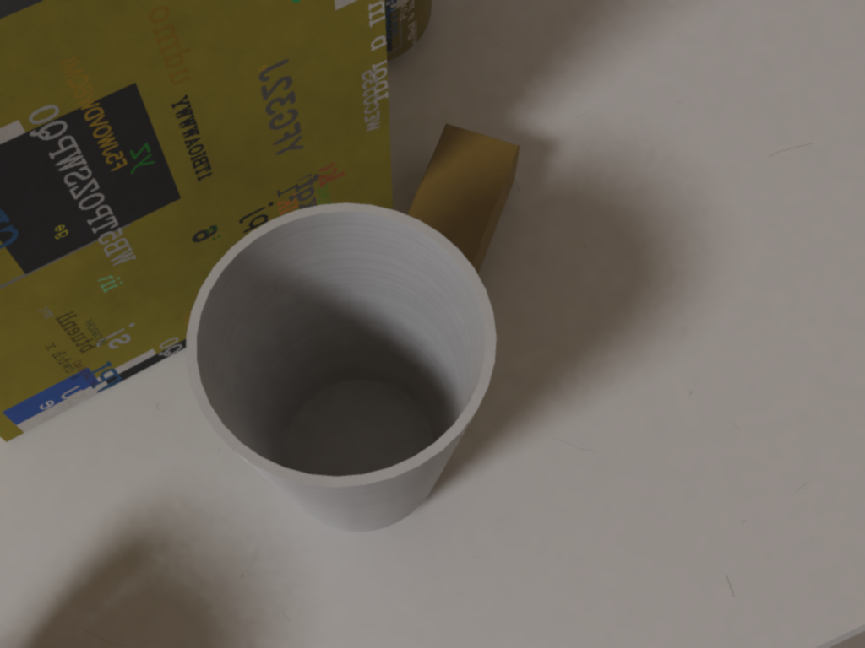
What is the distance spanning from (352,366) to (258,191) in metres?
0.081

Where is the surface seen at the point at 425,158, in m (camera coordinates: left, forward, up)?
(0.003, 0.456, 0.073)

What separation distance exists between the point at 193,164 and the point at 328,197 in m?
0.070

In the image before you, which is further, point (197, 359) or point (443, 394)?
point (443, 394)

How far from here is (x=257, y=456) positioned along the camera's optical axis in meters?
0.284

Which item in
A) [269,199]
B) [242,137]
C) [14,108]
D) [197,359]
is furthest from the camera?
[269,199]

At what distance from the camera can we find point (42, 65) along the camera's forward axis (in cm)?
25.5

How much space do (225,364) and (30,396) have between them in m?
0.101

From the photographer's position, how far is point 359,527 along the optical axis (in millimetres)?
374

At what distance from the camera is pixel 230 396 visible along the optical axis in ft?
1.071

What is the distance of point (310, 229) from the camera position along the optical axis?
321 millimetres

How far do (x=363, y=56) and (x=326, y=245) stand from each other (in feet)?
0.197

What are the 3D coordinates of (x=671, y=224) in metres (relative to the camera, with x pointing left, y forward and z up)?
(-0.102, 0.444, 0.043)

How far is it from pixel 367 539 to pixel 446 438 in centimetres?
11.3

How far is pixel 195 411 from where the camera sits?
0.406 meters

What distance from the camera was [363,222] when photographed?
0.321m

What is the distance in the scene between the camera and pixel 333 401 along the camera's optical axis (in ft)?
1.325

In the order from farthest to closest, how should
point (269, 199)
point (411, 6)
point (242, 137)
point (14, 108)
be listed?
point (411, 6) > point (269, 199) > point (242, 137) > point (14, 108)

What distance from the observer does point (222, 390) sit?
1.044 feet

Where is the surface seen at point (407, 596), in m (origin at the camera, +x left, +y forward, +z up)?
(0.009, 0.377, -0.099)

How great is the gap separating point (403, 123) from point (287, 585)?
0.207 metres

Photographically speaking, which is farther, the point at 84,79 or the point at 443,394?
the point at 443,394

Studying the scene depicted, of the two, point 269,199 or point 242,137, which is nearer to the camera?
point 242,137
